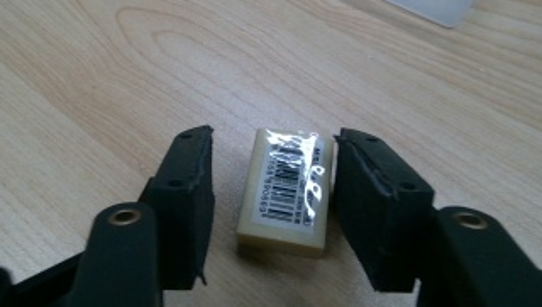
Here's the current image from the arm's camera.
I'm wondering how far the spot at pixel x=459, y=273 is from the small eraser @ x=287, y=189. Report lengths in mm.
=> About 50 millimeters apart.
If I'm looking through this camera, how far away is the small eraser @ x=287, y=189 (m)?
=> Somewhere near 0.101 meters.
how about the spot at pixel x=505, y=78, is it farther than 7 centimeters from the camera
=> Yes
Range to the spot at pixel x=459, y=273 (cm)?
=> Maybe 5.9 centimeters.
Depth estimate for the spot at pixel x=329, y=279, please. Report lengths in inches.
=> About 4.0 inches from the camera.
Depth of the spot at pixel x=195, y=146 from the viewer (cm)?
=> Maybe 8.4 centimeters.
